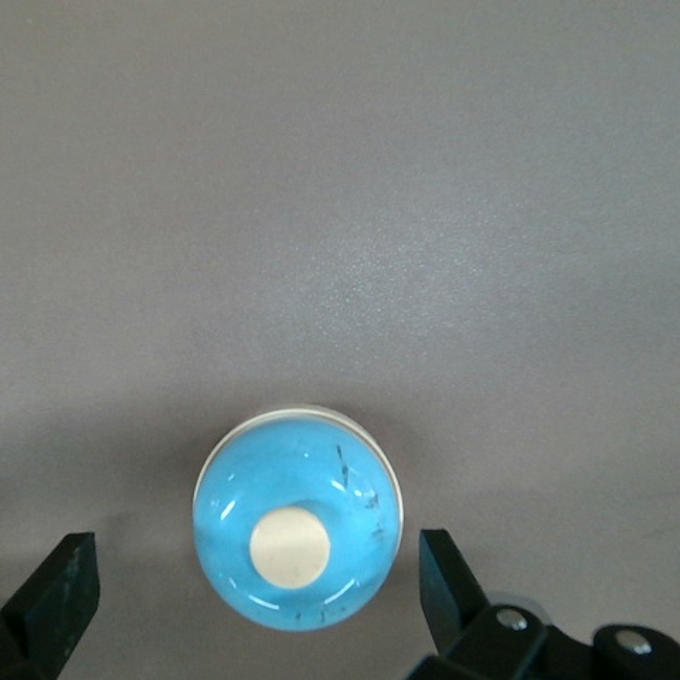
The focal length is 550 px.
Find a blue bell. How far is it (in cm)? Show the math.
Pixel: (298, 536)
Edges: (194, 518), (401, 518)
Apparent size = 401 - 194 = 207 px
Physical size: about 5.8 cm
Depth = focal length * physical size / apparent size = 550 * 5.8 / 207 = 15.4 cm
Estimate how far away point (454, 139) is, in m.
0.178
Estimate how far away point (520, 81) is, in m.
0.178
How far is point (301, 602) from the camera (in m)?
0.144
